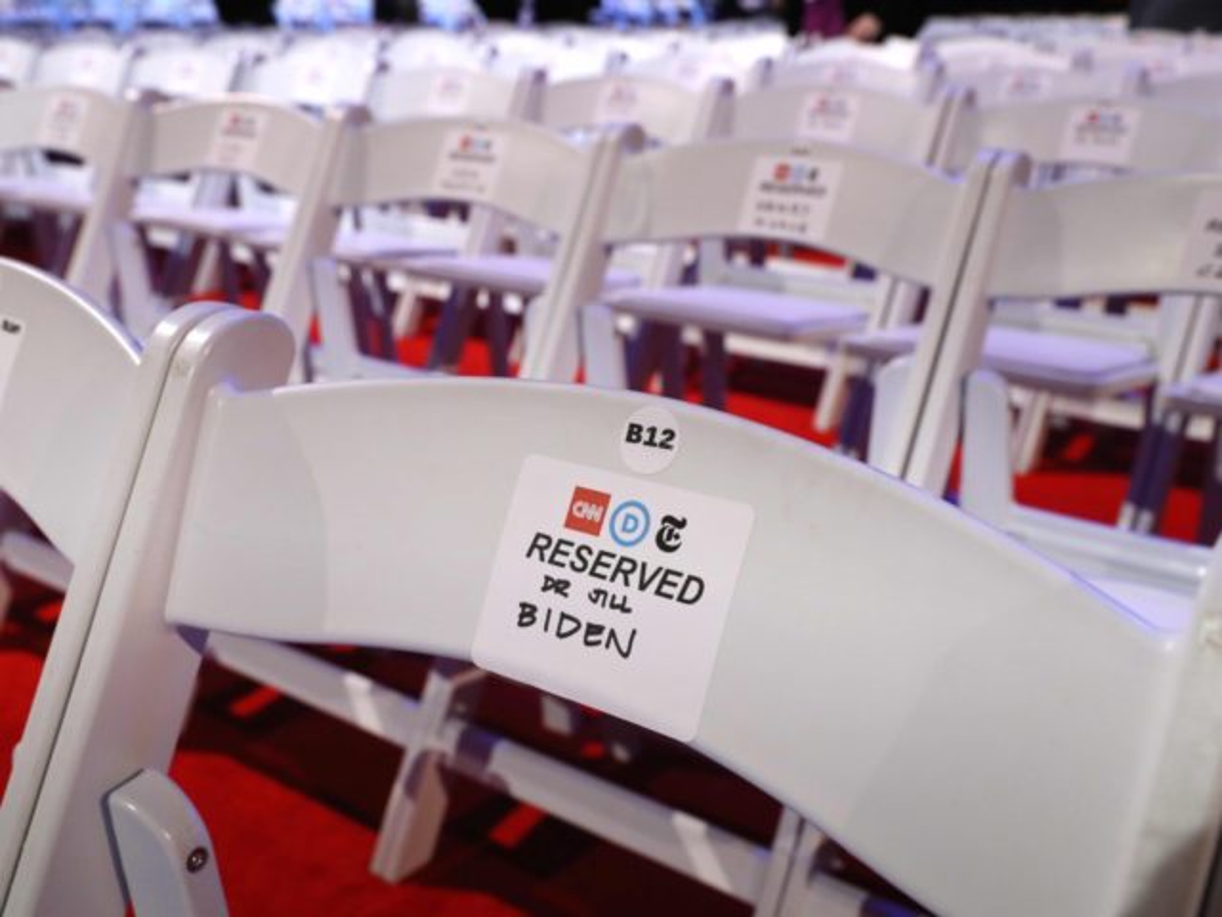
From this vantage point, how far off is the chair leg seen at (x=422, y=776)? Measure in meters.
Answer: 2.07 m
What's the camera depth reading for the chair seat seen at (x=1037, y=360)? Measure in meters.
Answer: 2.38 m
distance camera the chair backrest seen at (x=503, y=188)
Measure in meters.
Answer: 2.42 m
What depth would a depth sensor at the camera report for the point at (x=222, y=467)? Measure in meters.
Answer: 1.44 m
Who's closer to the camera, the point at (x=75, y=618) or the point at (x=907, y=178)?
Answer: the point at (x=75, y=618)
